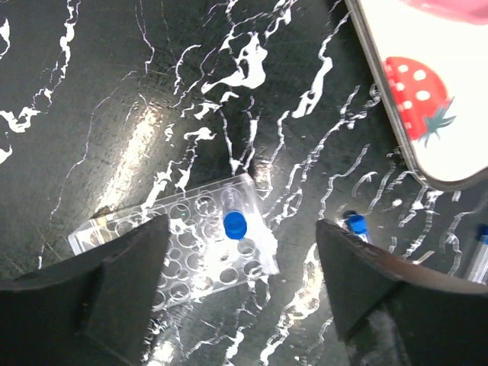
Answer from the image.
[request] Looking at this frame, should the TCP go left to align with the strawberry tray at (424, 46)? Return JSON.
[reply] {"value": false}
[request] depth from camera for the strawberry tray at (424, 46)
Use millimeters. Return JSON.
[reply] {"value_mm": 234}
